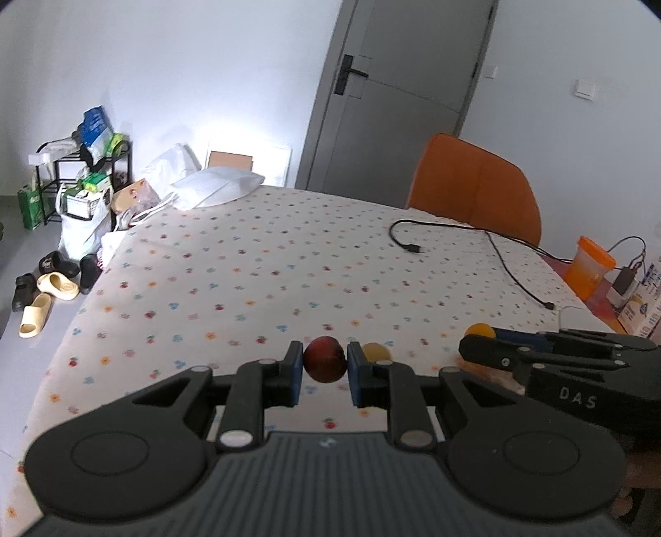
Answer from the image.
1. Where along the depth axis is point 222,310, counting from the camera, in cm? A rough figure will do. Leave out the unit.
23
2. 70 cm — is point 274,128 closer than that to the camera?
Nope
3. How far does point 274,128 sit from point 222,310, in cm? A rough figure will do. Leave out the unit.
151
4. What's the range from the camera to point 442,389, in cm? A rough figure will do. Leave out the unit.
9
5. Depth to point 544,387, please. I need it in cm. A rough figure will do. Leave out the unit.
11
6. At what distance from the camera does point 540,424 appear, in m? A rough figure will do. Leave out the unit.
0.05
